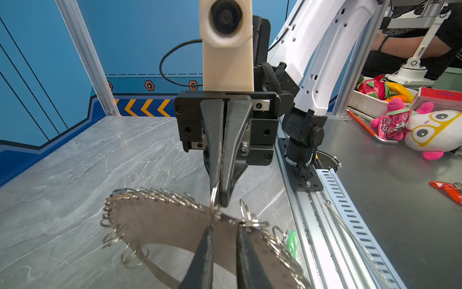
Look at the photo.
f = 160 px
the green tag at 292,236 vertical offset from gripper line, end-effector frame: Down by 18.6cm.
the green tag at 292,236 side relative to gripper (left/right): Right.
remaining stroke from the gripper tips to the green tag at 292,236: 12.6cm.
